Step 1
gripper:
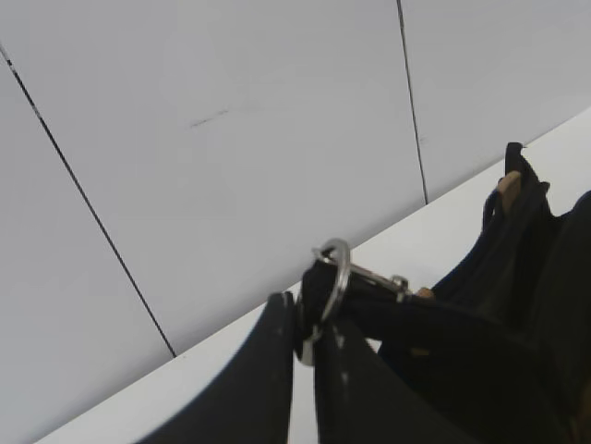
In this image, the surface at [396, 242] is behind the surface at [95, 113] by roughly 16.8 centimeters.
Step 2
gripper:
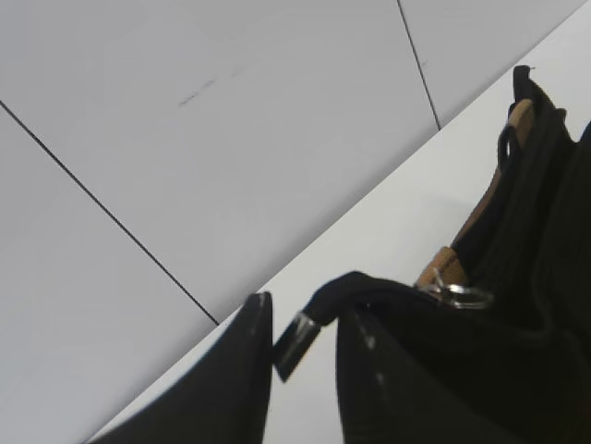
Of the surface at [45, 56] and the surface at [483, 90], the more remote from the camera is the surface at [483, 90].
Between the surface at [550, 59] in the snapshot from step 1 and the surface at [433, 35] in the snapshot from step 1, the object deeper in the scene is the surface at [550, 59] in the snapshot from step 1.
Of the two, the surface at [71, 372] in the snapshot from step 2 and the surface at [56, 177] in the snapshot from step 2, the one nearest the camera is the surface at [56, 177] in the snapshot from step 2.
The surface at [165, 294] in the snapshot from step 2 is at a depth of 46.7 centimeters.
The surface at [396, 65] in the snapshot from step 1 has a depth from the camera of 53.2 centimeters.
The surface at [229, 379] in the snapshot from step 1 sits 7.9 centimeters from the camera.
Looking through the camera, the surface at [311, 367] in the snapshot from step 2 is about 41.8 centimeters away.
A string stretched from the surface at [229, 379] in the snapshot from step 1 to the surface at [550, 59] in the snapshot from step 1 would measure 73.7 centimeters.
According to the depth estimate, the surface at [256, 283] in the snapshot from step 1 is 53.2 centimeters from the camera.
